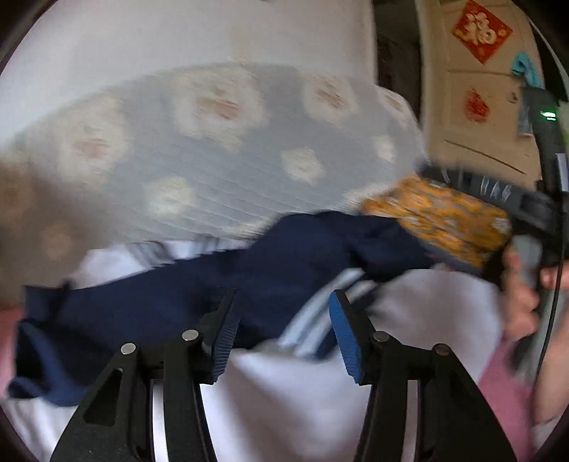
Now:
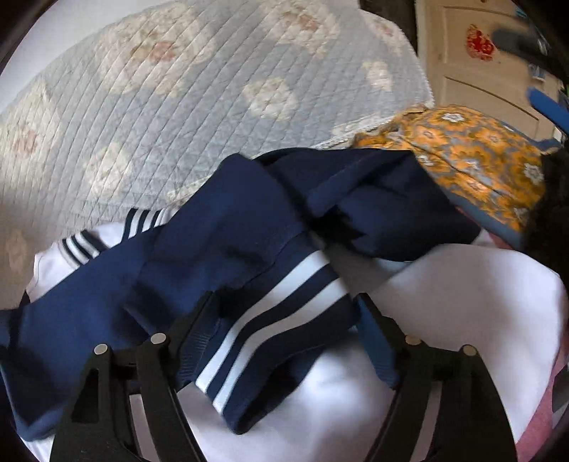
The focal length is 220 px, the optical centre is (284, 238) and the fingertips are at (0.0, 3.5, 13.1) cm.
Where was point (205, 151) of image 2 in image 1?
[254, 201]
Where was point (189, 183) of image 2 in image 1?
[242, 223]
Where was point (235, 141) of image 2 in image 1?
[275, 196]
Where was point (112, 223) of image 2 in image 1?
[182, 241]
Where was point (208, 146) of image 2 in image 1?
[256, 197]
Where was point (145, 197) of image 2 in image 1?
[205, 226]
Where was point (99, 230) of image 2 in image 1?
[171, 243]
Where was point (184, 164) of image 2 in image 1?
[238, 208]
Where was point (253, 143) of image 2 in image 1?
[288, 200]
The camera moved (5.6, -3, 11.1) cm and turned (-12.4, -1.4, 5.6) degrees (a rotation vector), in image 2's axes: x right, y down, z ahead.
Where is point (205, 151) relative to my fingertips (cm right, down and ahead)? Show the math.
Match in image 1: (254, 201)
Lens distortion: too large to triangulate
Estimated depth ~ 29.6 cm
Right of the camera ~ -11.7 cm
Down from the camera ~ -12.9 cm
From the fingertips = (right, down, depth) - fingertips = (-11.7, -12.9, 29.6) - (0.0, 3.5, 13.1) = (-11.7, -16.4, 16.5) cm
Is that point where the fingertips would close? no
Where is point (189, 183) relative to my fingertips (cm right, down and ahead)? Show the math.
Match in image 1: (242, 223)
Lens distortion: too large to triangulate
Estimated depth ~ 28.1 cm
Right of the camera ~ -13.3 cm
Down from the camera ~ -7.6 cm
From the fingertips = (right, down, depth) - fingertips = (-13.3, -7.6, 28.1) - (0.0, 3.5, 13.1) = (-13.3, -11.1, 15.0) cm
Is that point where the fingertips would close? no
